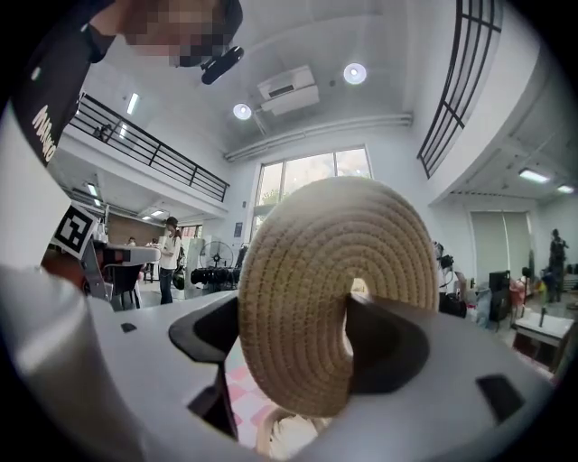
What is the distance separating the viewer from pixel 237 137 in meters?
4.937

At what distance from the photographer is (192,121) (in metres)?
3.152

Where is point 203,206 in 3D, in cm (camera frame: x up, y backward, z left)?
(65.7, -367.4, 274.8)

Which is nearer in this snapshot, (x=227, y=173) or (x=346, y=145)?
(x=346, y=145)

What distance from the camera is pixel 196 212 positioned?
4.346 meters

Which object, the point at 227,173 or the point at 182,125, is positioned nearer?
the point at 182,125

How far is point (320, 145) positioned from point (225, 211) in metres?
3.782

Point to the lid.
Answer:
(316, 290)

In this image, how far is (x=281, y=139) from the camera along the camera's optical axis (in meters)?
3.839

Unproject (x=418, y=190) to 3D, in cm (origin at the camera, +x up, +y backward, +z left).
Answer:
(84.3, -241.5, -282.7)

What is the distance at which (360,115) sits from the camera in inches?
123.94

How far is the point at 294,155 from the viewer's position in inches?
165.58

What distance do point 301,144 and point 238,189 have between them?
2.591 meters

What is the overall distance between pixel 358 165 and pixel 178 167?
5107 millimetres

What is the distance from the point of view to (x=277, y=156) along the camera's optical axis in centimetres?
431.9

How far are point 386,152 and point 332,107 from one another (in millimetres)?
2239

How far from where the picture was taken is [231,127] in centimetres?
442.9
